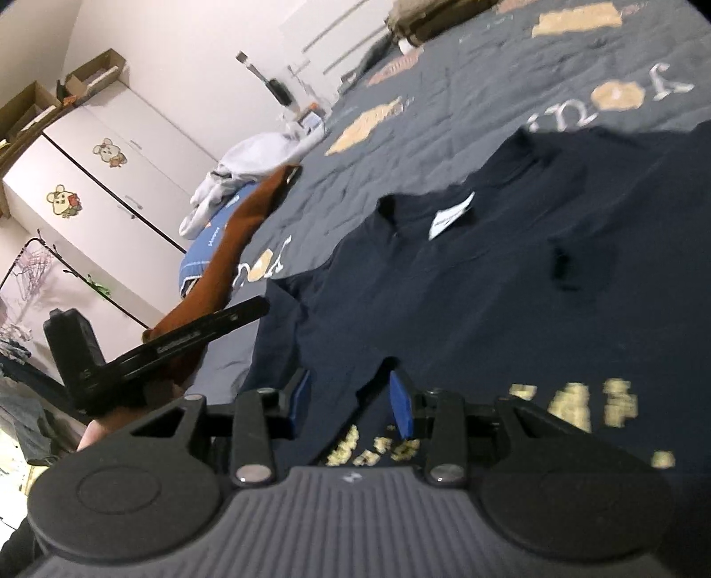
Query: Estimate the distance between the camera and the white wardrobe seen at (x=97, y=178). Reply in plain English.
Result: Roughly 1.435 metres.
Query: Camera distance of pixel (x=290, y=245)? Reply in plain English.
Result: Depth: 0.488 metres.
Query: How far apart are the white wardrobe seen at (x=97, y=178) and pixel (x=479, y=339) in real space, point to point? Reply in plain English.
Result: ~2.142 metres
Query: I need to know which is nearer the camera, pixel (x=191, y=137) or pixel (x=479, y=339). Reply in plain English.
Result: I'd say pixel (x=479, y=339).
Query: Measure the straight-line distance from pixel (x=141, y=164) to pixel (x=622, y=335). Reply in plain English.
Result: Around 2.311 metres, point to point.
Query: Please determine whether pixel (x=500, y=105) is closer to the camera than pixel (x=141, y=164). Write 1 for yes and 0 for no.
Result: 1
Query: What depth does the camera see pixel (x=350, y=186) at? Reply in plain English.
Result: I'd say 0.462 metres.
